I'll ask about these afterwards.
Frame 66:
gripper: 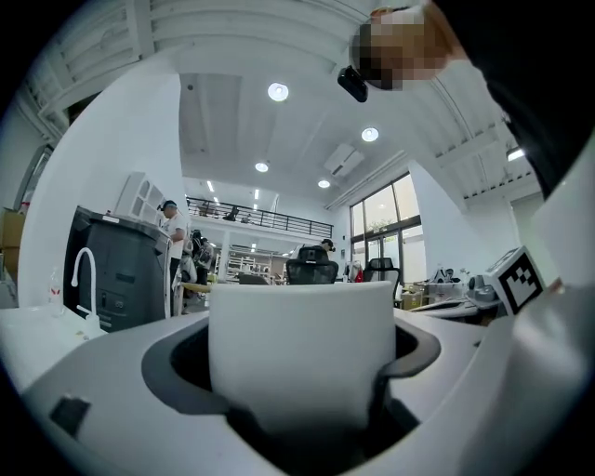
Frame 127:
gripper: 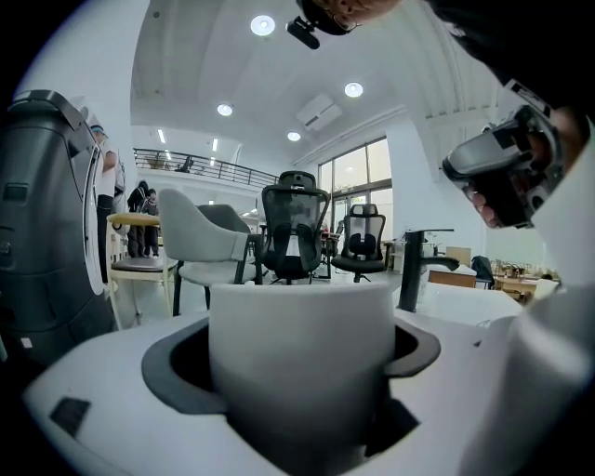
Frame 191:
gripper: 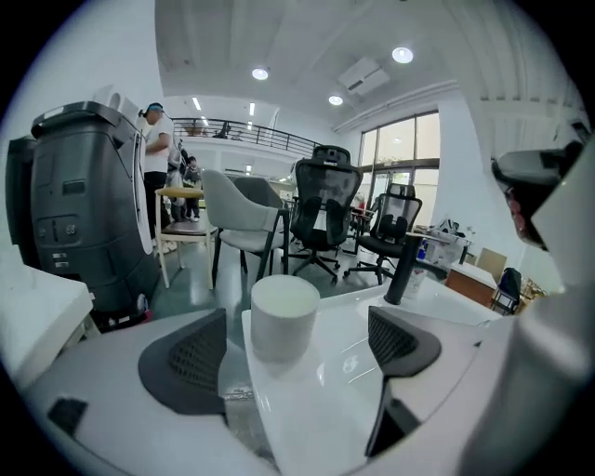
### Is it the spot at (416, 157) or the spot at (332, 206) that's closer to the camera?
spot at (332, 206)

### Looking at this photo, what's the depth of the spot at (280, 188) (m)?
5.75

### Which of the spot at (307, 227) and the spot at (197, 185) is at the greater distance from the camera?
spot at (197, 185)

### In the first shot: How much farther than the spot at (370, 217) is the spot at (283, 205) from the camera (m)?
1.34

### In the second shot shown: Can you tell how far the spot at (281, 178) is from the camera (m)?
1.03

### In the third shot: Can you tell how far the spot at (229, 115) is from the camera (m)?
4.35

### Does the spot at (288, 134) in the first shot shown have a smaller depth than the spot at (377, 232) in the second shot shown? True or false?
False.

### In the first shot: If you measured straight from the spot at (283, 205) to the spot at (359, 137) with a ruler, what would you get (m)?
4.33

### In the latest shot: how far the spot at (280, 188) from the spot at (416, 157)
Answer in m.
5.01

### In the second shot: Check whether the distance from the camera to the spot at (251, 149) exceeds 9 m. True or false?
False.

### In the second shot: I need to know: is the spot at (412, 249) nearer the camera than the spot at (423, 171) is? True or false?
True.

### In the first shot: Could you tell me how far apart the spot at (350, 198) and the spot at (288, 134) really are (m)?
3.65

